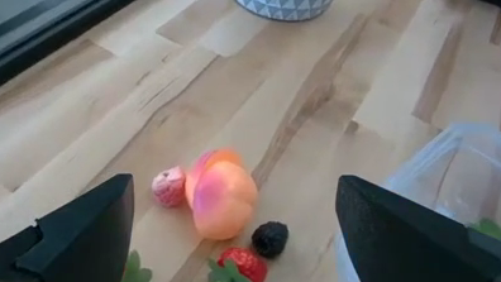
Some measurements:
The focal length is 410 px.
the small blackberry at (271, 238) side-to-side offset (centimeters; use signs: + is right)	+4.0
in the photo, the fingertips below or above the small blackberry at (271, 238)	above
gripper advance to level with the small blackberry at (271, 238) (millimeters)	148
